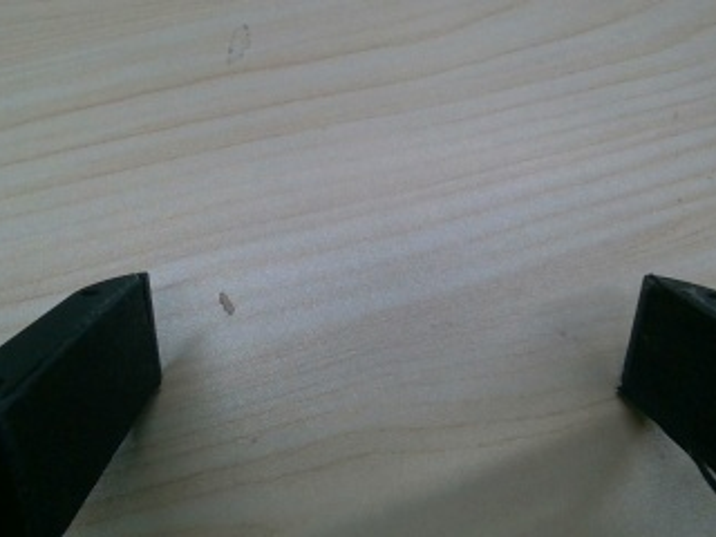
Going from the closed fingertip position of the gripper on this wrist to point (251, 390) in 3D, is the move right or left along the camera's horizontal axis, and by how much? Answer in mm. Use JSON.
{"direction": "left", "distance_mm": 29}

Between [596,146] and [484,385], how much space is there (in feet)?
0.235

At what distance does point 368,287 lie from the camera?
0.352ft

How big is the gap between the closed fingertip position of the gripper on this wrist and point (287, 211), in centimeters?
3.2

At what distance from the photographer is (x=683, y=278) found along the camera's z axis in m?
0.110

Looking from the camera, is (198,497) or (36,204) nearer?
(198,497)

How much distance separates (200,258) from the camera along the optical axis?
0.110 meters

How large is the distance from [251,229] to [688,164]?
0.110 m

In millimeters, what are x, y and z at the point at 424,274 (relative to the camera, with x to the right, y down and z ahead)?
(15, 1, 109)

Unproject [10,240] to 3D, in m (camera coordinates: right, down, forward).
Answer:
(-0.082, -0.007, 0.111)

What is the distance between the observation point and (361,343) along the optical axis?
0.102 m

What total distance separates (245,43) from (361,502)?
0.127 meters

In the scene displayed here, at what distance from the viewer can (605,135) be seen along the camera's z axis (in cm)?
12.8

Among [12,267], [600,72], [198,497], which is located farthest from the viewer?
[600,72]

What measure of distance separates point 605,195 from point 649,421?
0.175 ft

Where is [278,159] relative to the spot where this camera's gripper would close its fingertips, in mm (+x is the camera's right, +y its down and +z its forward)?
(-28, -34, 10)

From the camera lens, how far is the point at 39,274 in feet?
0.354

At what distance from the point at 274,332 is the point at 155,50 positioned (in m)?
0.096

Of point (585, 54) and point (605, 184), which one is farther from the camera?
point (585, 54)

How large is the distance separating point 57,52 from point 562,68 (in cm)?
14.8

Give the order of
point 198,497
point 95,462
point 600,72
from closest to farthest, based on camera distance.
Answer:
point 95,462
point 198,497
point 600,72

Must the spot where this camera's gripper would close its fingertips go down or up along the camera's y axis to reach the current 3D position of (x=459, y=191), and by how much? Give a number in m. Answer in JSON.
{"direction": "up", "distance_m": 0.025}

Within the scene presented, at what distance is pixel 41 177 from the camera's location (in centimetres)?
12.0

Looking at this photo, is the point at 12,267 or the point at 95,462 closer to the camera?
the point at 95,462

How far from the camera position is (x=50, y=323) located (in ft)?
0.223

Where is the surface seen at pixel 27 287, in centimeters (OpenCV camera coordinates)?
(-7.4, 0.4, 10.6)

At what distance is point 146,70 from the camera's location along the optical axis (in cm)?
13.7
